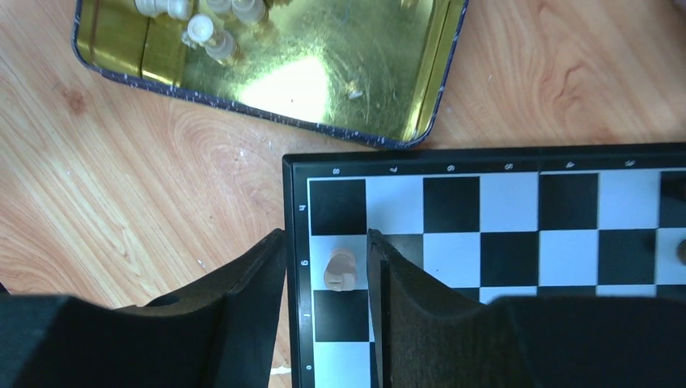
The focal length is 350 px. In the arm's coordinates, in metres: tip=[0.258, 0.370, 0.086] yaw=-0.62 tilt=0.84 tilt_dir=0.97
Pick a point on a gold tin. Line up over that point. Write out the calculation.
Gold tin: pixel (334, 72)
Going straight down, the gripper lands at: (331, 223)
Error right in the picture ≈ 0.001 m
Error up in the picture ≈ 0.088 m
Picture right, in the arm's axes = (cos(yaw), sin(yaw)) = (cos(-0.62), sin(-0.62)) = (0.814, -0.581)
Picture up, in the arm's axes = (-sin(yaw), cos(yaw)) = (0.581, 0.814)
Move = error right * picture right + error up * picture up = 0.001 * (0.814, -0.581) + 0.088 * (0.581, 0.814) = (0.052, 0.071) m
Goal = tip + move = (0.258, 0.370) + (0.052, 0.071) = (0.310, 0.441) m
Distance to move = sqrt(0.052^2 + 0.071^2) = 0.088 m
Lined up before moving (within 0.02 m)? 0.088 >= 0.02, so no
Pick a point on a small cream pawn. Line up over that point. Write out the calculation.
Small cream pawn: pixel (341, 272)
Going straight down, the gripper lands at: (331, 223)
Error right in the picture ≈ 0.006 m
Error up in the picture ≈ -0.019 m
Picture right, in the arm's axes = (cos(yaw), sin(yaw)) = (cos(-0.62), sin(-0.62)) = (0.814, -0.581)
Picture up, in the arm's axes = (-sin(yaw), cos(yaw)) = (0.581, 0.814)
Move = error right * picture right + error up * picture up = 0.006 * (0.814, -0.581) + (-0.019) * (0.581, 0.814) = (-0.006, -0.019) m
Goal = tip + move = (0.258, 0.370) + (-0.006, -0.019) = (0.252, 0.351) m
Distance to move = sqrt((-0.006)^2 + (-0.019)^2) = 0.01992 m
Lined up before moving (within 0.02 m)? 0.01992 < 0.02, so yes
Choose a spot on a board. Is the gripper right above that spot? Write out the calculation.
Board: pixel (551, 221)
Going straight down, the gripper lands at: (331, 223)
Error right in the picture ≈ 0.122 m
Error up in the picture ≈ 0.001 m
Picture right, in the arm's axes = (cos(yaw), sin(yaw)) = (cos(-0.62), sin(-0.62)) = (0.814, -0.581)
Picture up, in the arm's axes = (-sin(yaw), cos(yaw)) = (0.581, 0.814)
Move = error right * picture right + error up * picture up = 0.122 * (0.814, -0.581) + 0.001 * (0.581, 0.814) = (0.100, -0.070) m
Goal = tip + move = (0.258, 0.370) + (0.100, -0.070) = (0.358, 0.300) m
Distance to move = sqrt(0.100^2 + (-0.070)^2) = 0.122 m
Lined up (within 0.02 m)? 0.122 >= 0.02, so no
